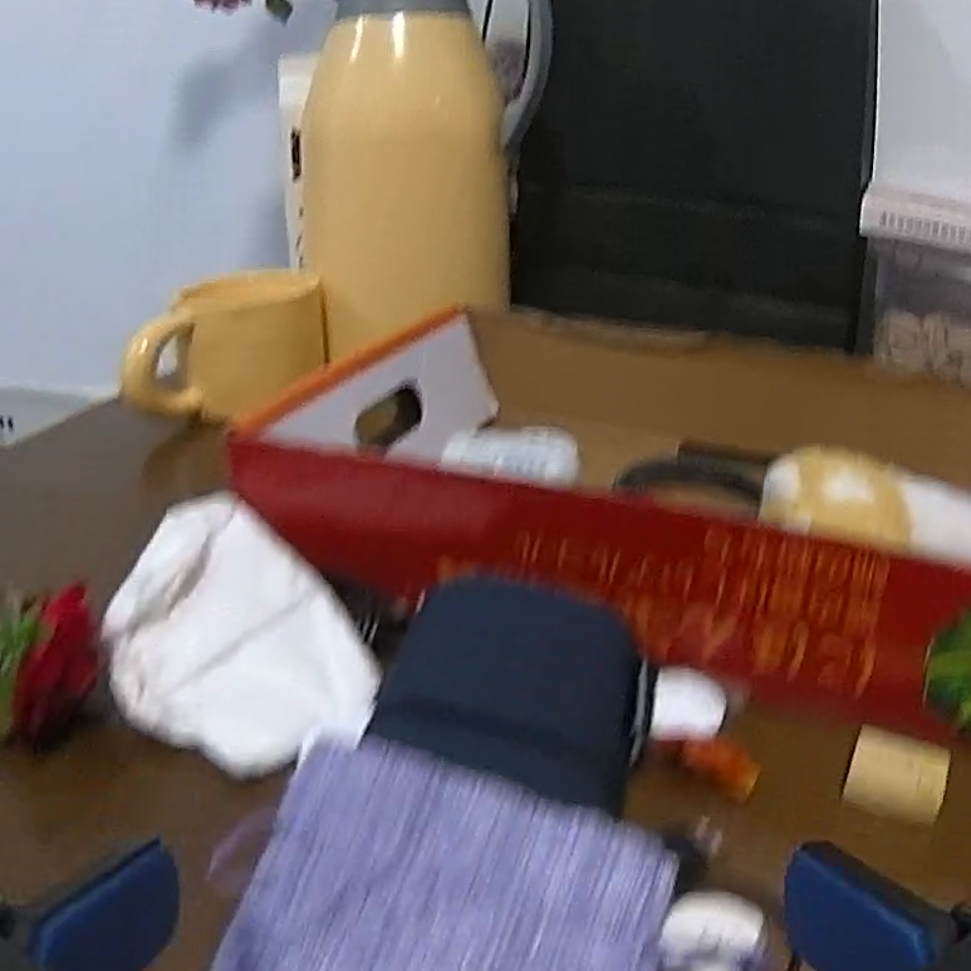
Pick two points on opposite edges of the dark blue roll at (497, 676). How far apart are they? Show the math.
True size ≈ 7.4 cm
Edges: (400, 645), (646, 725)
Apparent size = √((646 - 400)² + (725 - 645)²) = 259 px
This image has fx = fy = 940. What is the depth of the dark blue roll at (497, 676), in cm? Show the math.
Depth = focal length × true size / apparent size = 940 × 7.4 / 259 = 26.9 cm
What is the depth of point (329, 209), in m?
0.557
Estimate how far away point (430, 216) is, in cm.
54.9
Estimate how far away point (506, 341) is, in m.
0.519
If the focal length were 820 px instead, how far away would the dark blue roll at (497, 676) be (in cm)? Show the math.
Depth = focal length × true size / apparent size = 820 × 7.4 / 259 = 23.4 cm
